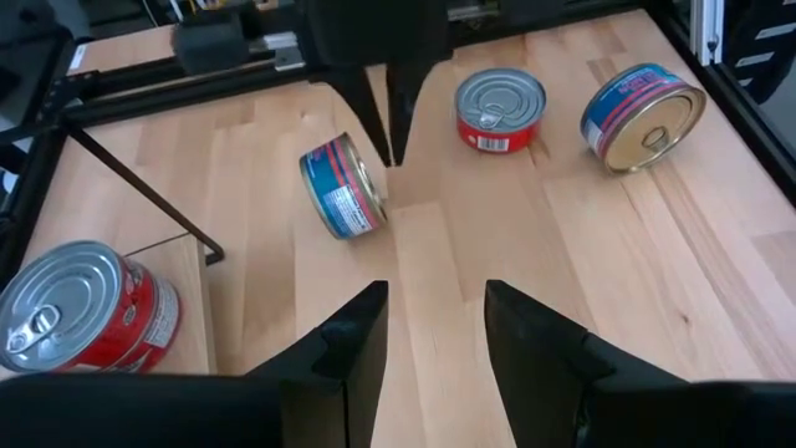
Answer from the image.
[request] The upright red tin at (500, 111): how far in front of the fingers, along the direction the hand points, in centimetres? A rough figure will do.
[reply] 30 centimetres
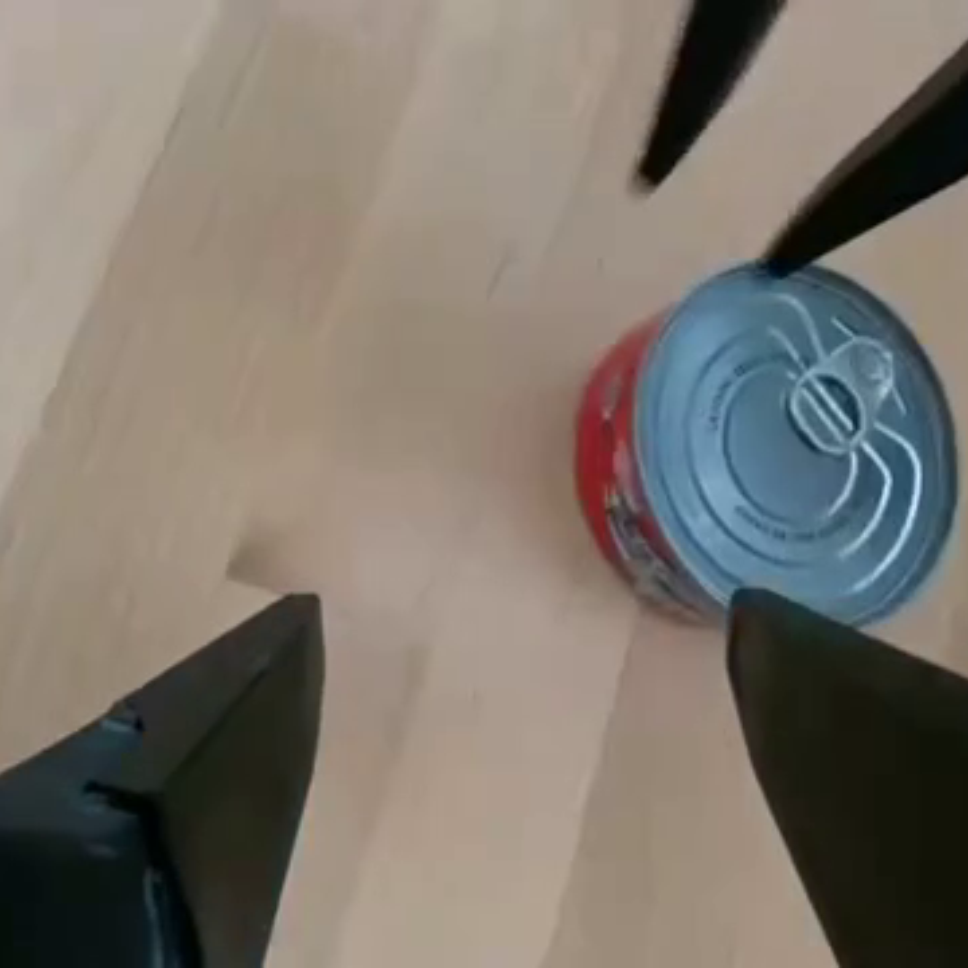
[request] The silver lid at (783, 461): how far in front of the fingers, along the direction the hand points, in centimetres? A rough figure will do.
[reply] 7 centimetres
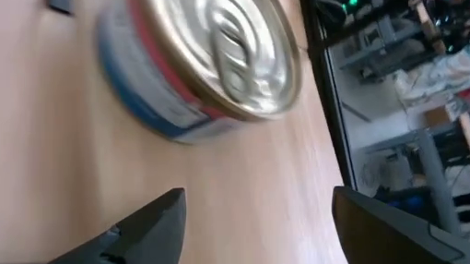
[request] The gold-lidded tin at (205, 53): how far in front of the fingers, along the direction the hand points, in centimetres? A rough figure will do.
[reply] 1 centimetre
